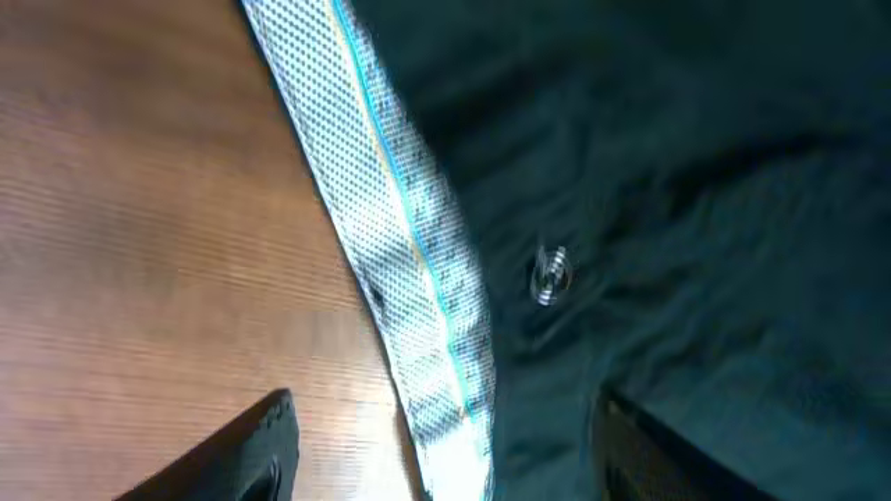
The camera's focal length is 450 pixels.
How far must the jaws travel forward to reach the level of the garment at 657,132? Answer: Around 0.096 meters.
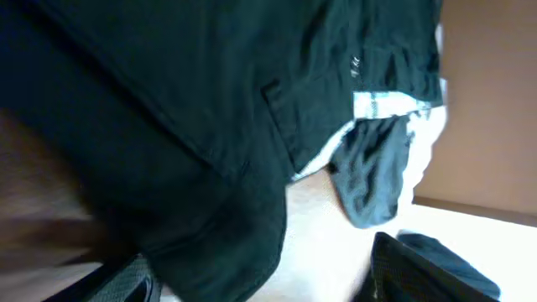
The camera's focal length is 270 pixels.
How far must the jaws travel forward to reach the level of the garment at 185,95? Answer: Around 0.031 meters.
